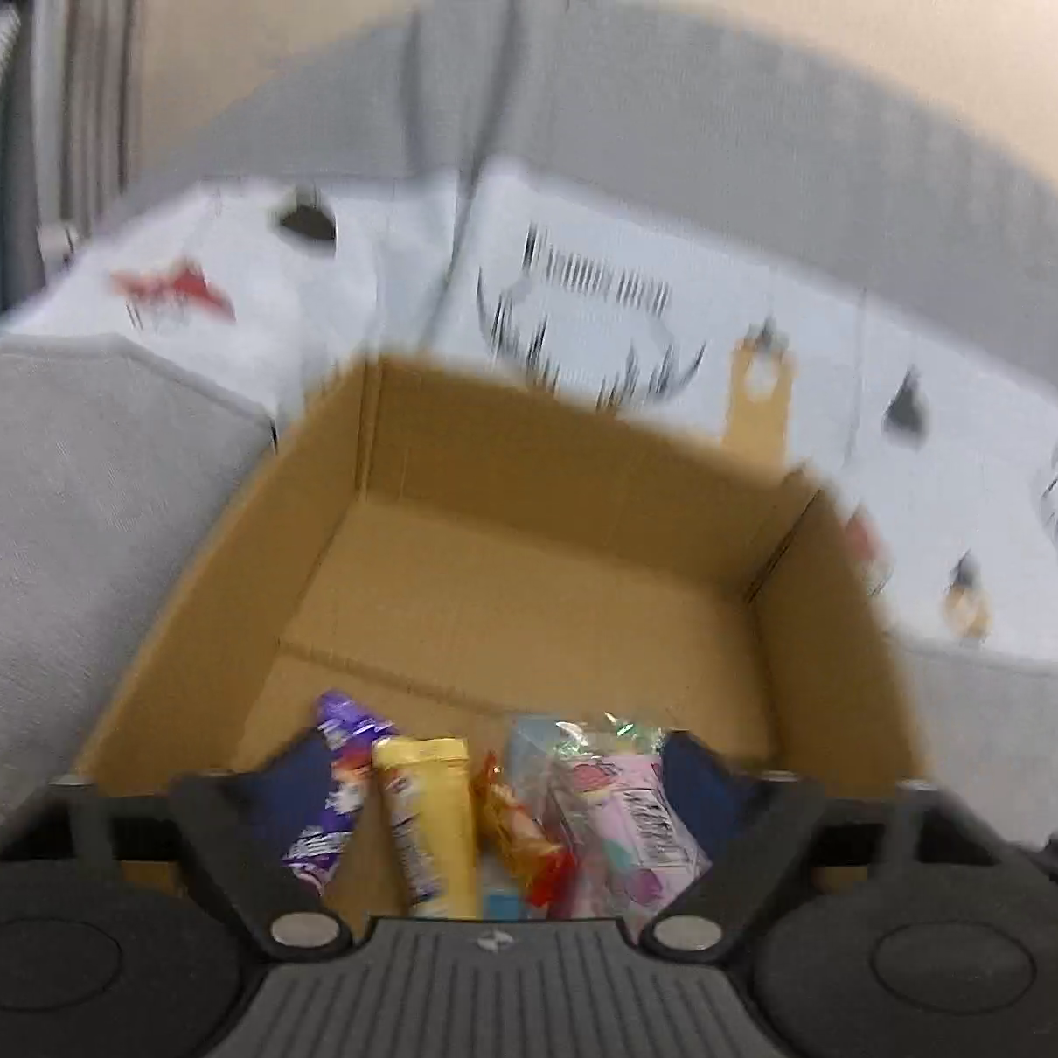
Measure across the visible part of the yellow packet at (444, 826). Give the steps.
Physical span ≈ 3.2 cm
Edge pixels: (392, 832), (474, 824)
Span in pixels = √((474 - 392)² + (832 - 824)²) = 82 px
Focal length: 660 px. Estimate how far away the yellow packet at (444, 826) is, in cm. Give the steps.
Distance = focal length × physical span / span in pixels = 660 × 3.2 / 82 = 25.8 cm
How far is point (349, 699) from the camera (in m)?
0.293
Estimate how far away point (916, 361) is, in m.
0.502
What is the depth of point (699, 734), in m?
0.331
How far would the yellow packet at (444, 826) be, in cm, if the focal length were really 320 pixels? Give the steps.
Distance = focal length × physical span / span in pixels = 320 × 3.2 / 82 = 12.5 cm
